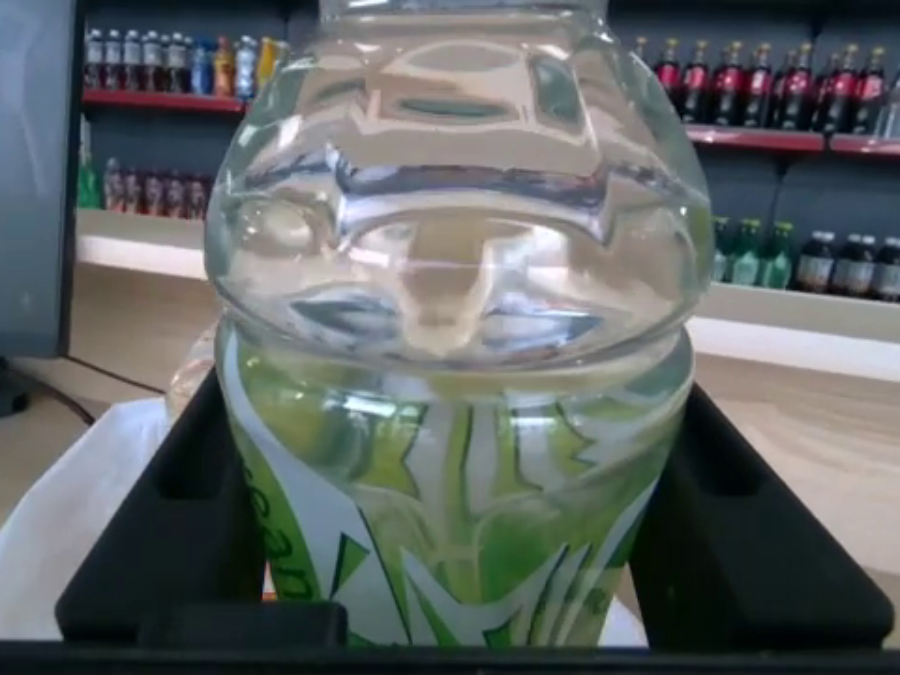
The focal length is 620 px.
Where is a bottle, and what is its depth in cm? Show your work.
Location: (872, 87)
Endpoints: (863, 133), (877, 48)
Apparent span = √((877 − 863)² + (133 − 48)²) = 86 px
True span ≈ 19.0 cm
Depth = focal length × true span / apparent span = 620 × 19.0 / 86 = 137.0 cm
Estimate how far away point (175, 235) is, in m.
0.414
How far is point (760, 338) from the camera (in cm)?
30.5
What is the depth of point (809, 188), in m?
1.604
